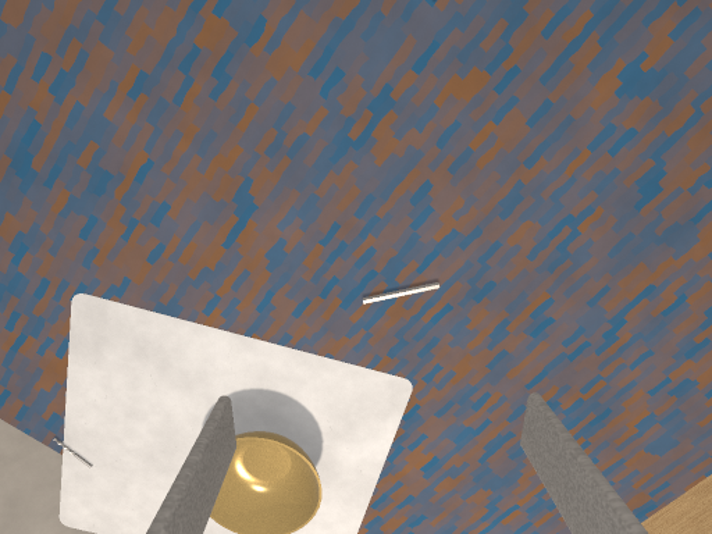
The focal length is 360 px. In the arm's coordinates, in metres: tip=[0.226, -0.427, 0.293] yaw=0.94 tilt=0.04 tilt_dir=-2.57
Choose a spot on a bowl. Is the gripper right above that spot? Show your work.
Bowl: at (267, 487)
Spot straight below the gripper: (370, 249)
Error right in the picture ~ -0.128 m
Error up in the picture ~ -0.313 m
Picture right, in the arm's axes = (cos(yaw), sin(yaw)) = (cos(0.94), sin(0.94)) = (0.590, 0.808)
Picture up, in the arm's axes = (-sin(yaw), cos(yaw)) = (-0.808, 0.590)
Move = error right * picture right + error up * picture up = -0.128 * (0.590, 0.808) + (-0.313) * (-0.808, 0.590) = (0.177, -0.288) m
New position = tip + move = (0.226, -0.427) + (0.177, -0.288) = (0.403, -0.715) m
Length of the move = sqrt(0.177**2 + (-0.288)**2) = 0.338 m
Lined up (within 0.02 m)? 0.338 >= 0.02, so no
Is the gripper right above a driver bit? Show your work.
Driver bit: at (401, 292)
Spot straight below the gripper: (370, 249)
Error right in the picture ~ 0.033 m
Error up in the picture ~ -0.045 m
Picture right, in the arm's axes = (cos(yaw), sin(yaw)) = (cos(0.94), sin(0.94)) = (0.590, 0.808)
Picture up, in the arm's axes = (-sin(yaw), cos(yaw)) = (-0.808, 0.590)
Move = error right * picture right + error up * picture up = 0.033 * (0.590, 0.808) + (-0.045) * (-0.808, 0.590) = (0.056, 0.000) m
New position = tip + move = (0.226, -0.427) + (0.056, 0.000) = (0.282, -0.427) m
Length of the move = sqrt(0.056**2 + 0.000**2) = 0.056 m
Lined up (within 0.02 m)? 0.056 >= 0.02, so no
